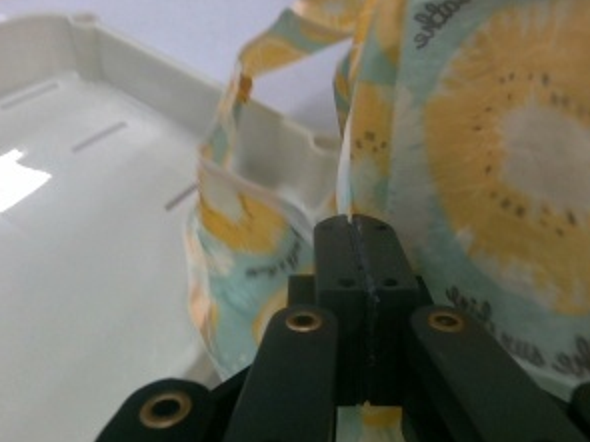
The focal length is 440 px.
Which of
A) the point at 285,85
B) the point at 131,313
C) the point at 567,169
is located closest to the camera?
the point at 567,169

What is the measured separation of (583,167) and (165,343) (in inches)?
5.84

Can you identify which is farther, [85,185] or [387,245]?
[85,185]

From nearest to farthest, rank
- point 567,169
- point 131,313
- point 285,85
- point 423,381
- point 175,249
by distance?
point 423,381
point 567,169
point 131,313
point 175,249
point 285,85

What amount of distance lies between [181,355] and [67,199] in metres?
0.10

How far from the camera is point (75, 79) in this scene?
0.27 metres

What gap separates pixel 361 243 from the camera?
9.4cm

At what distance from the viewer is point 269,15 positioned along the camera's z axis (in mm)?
378

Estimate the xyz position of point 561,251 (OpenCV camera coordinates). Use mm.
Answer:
(56, 6, 90)

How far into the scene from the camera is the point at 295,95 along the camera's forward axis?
30.0 cm

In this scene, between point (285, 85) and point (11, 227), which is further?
point (285, 85)

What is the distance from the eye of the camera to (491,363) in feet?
0.20

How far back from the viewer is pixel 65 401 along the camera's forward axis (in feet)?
0.49

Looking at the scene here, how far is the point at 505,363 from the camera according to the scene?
0.197 ft

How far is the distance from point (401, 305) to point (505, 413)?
2.9 centimetres

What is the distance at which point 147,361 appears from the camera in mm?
163

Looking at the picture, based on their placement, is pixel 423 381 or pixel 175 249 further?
pixel 175 249

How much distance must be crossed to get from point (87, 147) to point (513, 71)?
0.687 ft

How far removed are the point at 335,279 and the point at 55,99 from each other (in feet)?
0.78

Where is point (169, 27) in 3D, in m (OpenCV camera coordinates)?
(-0.096, -0.149, 0.336)

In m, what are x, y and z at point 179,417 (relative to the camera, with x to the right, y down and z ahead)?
(-0.015, 0.025, 0.056)

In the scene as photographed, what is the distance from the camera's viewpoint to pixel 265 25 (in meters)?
0.36

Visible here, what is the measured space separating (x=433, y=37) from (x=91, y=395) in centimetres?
15.5
